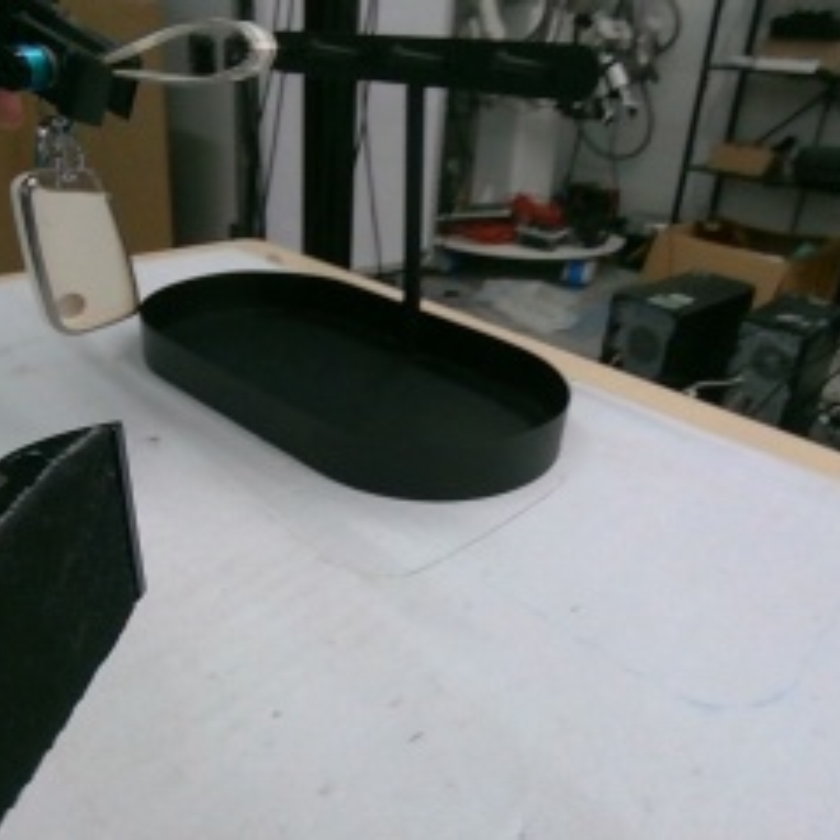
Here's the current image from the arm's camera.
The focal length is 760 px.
For the tag, the width is 36 millimeters.
The actual length of the tag is close to 75 millimeters.
In camera coordinates, the tag has a depth of 306 millimeters.
